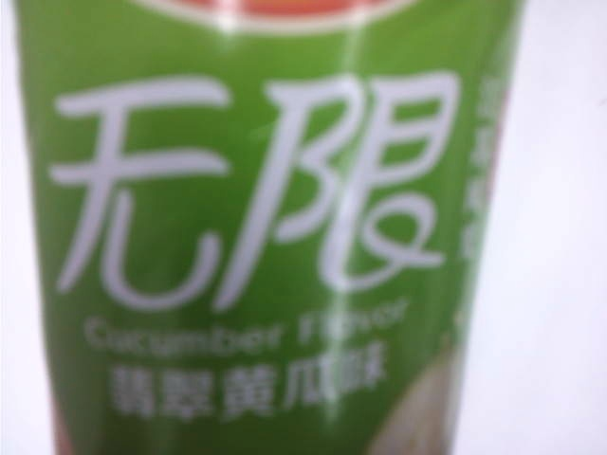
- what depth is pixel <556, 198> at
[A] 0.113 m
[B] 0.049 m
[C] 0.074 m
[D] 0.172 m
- [D]
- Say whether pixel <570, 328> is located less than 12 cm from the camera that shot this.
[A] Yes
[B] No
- [B]
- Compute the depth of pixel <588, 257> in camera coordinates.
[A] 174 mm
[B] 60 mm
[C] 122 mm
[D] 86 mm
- [A]
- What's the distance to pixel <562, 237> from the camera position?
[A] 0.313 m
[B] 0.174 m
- [B]
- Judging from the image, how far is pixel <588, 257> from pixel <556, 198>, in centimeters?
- 2.7 cm
